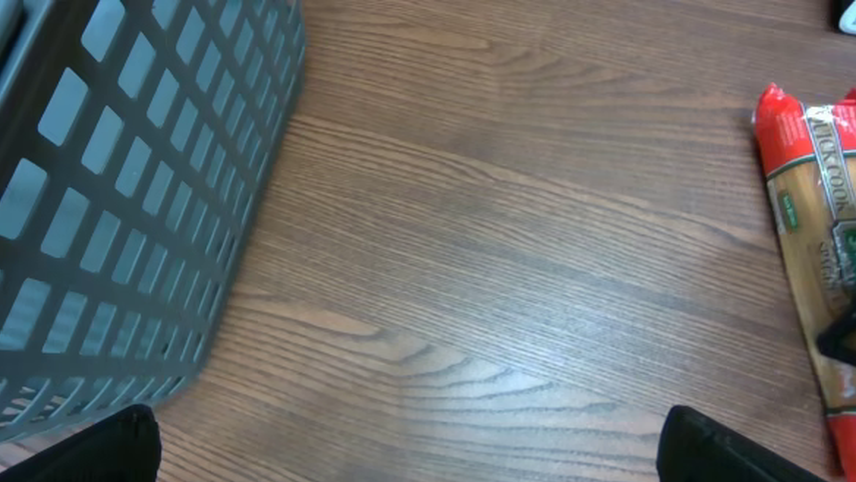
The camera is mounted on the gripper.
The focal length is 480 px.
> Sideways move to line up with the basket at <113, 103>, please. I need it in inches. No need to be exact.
left 4 inches
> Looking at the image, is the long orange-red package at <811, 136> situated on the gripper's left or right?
right
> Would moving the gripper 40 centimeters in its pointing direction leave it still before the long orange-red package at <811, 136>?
no
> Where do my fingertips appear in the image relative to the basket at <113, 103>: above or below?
below
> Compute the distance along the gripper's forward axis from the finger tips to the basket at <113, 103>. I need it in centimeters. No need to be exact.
12 centimeters
